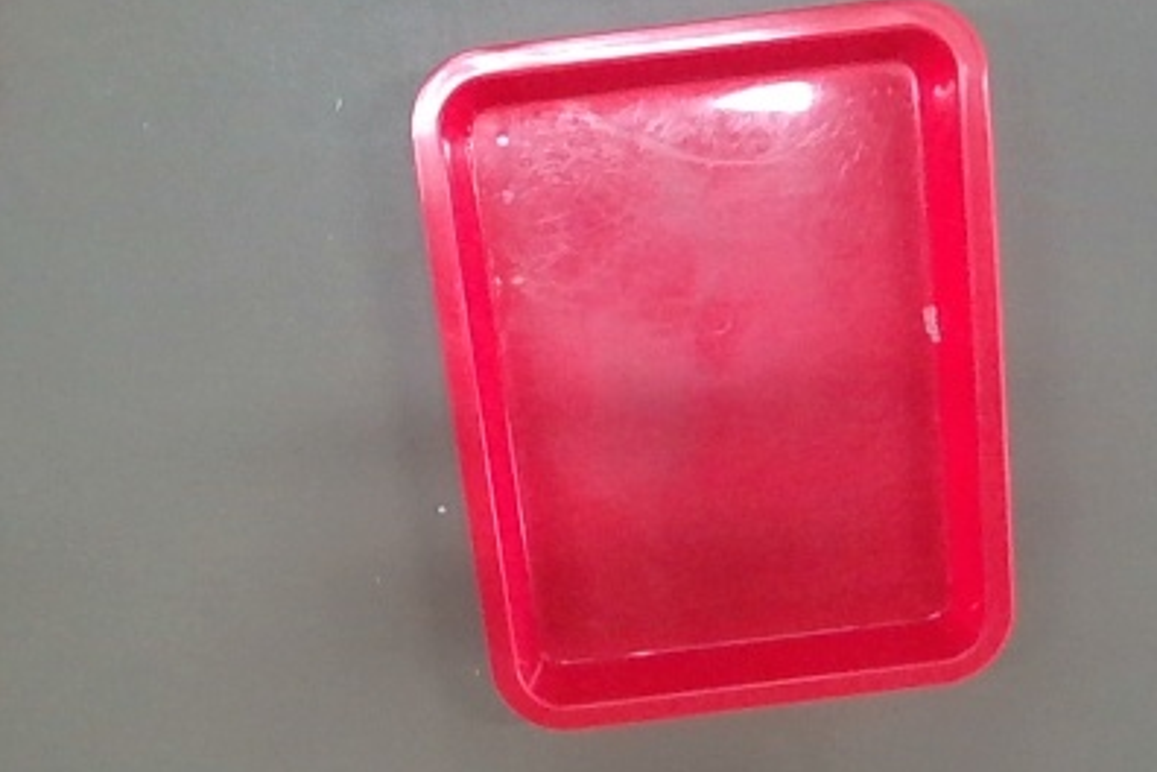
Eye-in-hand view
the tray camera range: 56.2 centimetres
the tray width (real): 26.3 centimetres
